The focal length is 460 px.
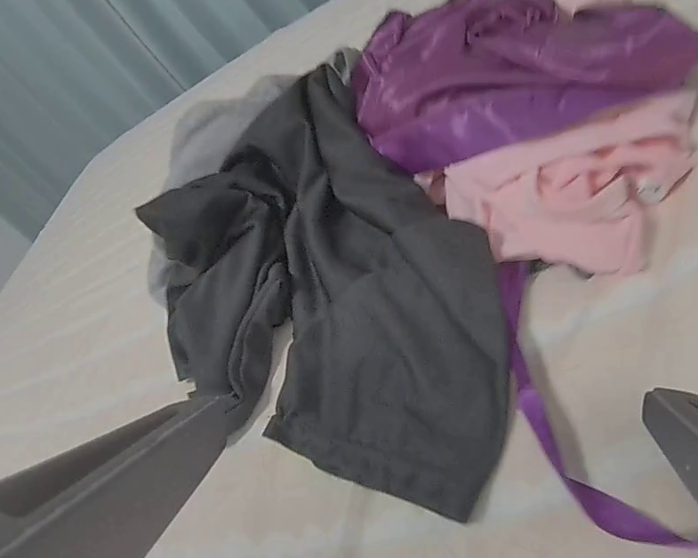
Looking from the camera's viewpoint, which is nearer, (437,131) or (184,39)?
(437,131)

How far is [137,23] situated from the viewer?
56.63 inches

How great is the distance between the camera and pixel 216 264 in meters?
0.379

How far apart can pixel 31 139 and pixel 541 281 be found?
241.1cm

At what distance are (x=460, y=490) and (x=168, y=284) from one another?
31.0 centimetres

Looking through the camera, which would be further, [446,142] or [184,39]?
[184,39]

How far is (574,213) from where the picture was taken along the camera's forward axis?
8.66 inches

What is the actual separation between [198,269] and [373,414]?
207mm

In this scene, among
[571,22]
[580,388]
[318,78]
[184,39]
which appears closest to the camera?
[580,388]

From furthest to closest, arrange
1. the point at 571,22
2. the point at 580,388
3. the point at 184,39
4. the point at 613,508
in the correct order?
1. the point at 184,39
2. the point at 571,22
3. the point at 580,388
4. the point at 613,508

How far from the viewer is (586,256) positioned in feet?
0.724

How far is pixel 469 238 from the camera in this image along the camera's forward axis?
25.7 cm

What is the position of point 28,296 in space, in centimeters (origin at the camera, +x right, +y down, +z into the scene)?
(-70.0, 6.5, 93.2)

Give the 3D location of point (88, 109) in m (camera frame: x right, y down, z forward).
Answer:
(-1.127, -0.658, 1.759)

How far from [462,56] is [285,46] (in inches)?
31.54

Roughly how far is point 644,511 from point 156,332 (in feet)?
1.479

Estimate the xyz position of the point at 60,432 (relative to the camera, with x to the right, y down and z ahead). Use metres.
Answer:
(-0.325, 0.182, 0.488)

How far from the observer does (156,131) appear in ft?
3.810

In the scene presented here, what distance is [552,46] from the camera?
9.45 inches

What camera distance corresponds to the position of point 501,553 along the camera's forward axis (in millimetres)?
187

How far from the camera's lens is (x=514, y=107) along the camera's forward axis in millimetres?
248

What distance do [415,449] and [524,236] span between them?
0.127 meters

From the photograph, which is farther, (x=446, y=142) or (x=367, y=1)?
(x=367, y=1)
